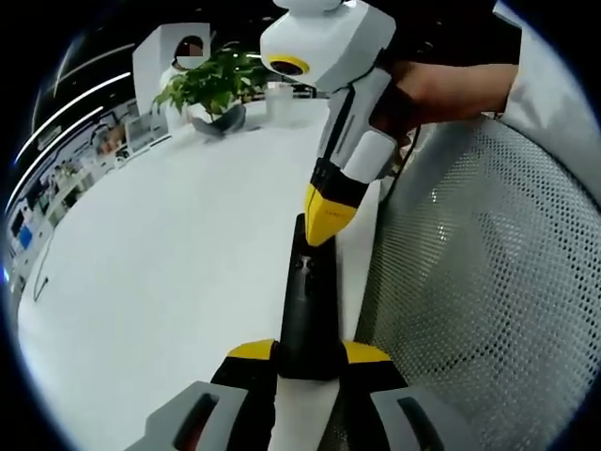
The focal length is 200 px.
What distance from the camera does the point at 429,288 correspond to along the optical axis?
120 mm

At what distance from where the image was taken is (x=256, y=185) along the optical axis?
27.3 centimetres

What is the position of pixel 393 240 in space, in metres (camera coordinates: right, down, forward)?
(0.080, -0.001, 0.180)

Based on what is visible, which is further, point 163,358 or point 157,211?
point 157,211

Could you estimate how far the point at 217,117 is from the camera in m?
0.513

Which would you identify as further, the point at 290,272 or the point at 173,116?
the point at 173,116

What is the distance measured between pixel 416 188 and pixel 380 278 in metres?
0.094

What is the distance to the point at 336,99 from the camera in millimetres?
109

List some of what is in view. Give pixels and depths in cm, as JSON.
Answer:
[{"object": "white cup", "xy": [279, 100], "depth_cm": 45.2}, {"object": "big white table", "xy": [169, 272], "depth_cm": 16.7}, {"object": "potted plant", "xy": [214, 89], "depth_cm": 42.4}]

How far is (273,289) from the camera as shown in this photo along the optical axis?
0.515 ft

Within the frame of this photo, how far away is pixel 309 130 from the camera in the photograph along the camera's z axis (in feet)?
1.582

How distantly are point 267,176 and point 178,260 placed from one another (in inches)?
7.13

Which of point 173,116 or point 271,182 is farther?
point 173,116

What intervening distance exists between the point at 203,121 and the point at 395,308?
58.5cm

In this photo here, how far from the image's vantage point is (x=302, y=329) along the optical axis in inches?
4.67

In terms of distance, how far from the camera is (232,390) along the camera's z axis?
5.5 cm

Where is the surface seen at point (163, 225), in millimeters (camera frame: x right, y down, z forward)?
(-201, -21, 218)

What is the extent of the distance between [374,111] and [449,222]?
9.7 centimetres
